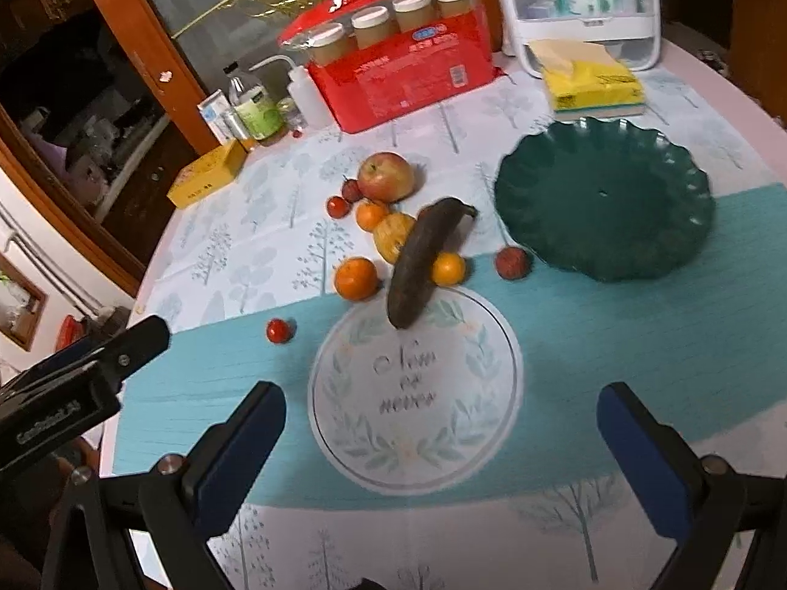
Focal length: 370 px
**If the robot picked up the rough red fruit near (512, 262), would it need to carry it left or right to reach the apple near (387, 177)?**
left

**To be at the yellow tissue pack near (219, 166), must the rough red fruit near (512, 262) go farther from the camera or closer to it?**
farther

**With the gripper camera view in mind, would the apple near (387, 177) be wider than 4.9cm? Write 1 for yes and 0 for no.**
1

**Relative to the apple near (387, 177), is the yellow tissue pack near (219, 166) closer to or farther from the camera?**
farther

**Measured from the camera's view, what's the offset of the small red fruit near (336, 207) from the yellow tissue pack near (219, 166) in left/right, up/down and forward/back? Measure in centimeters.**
right: 30.7cm; down: 13.0cm; back: 16.0cm

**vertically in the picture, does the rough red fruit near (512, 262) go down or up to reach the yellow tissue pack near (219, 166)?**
up

